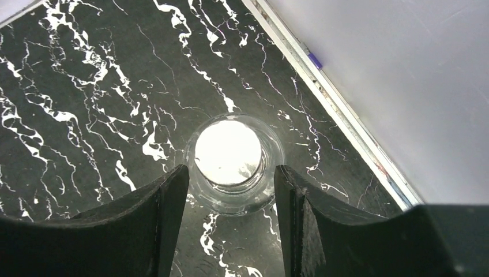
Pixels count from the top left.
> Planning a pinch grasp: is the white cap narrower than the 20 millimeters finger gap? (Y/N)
N
